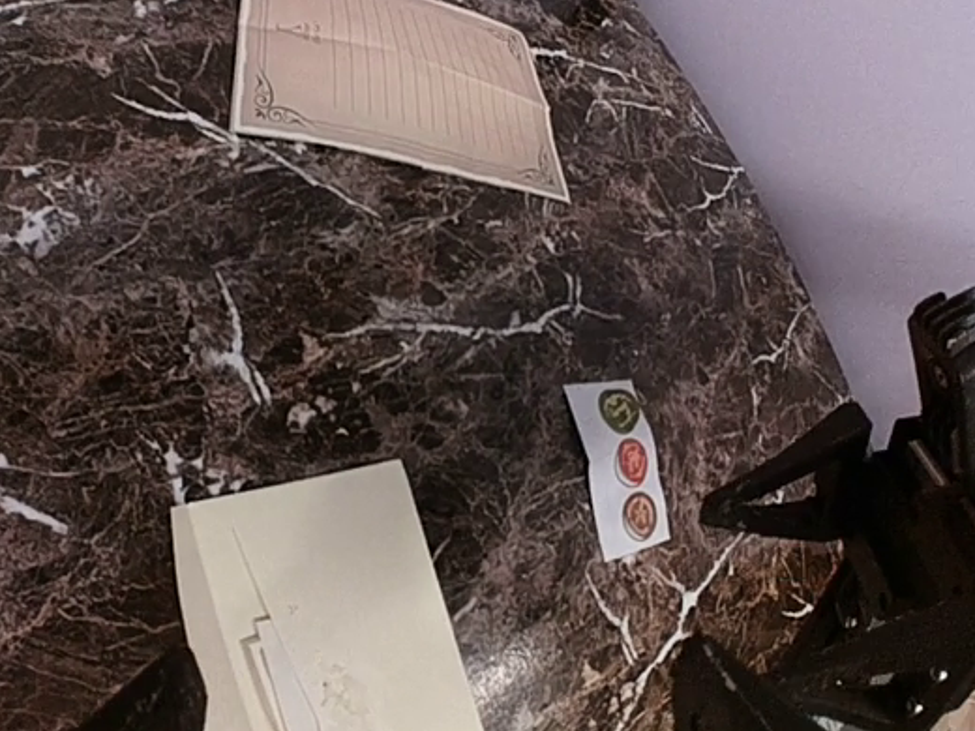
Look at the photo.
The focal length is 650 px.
Would you say the paper at (353,64) is left or right of the gripper?
Answer: left
How far should the fingers shift up or down, in the wrist frame, to be in line with the paper at (353,64)?
Answer: up by 9.2 cm
How far does the hand have to reach forward to get level with the paper at (353,64)?
Answer: about 37.5 cm
